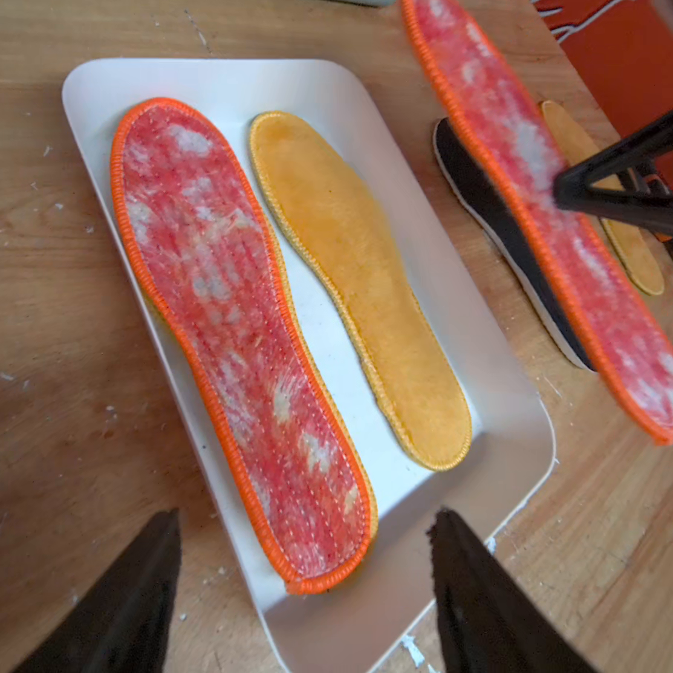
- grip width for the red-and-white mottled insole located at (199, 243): 5.7 cm.
